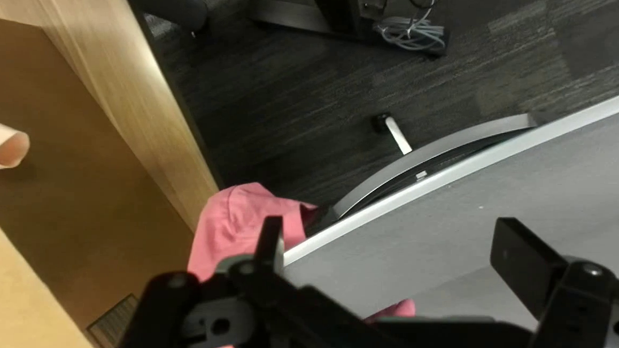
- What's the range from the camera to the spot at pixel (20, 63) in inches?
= 20.9
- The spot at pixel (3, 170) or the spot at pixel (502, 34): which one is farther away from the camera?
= spot at pixel (502, 34)
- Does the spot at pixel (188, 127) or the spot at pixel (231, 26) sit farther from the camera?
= spot at pixel (231, 26)
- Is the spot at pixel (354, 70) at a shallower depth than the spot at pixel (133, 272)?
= no
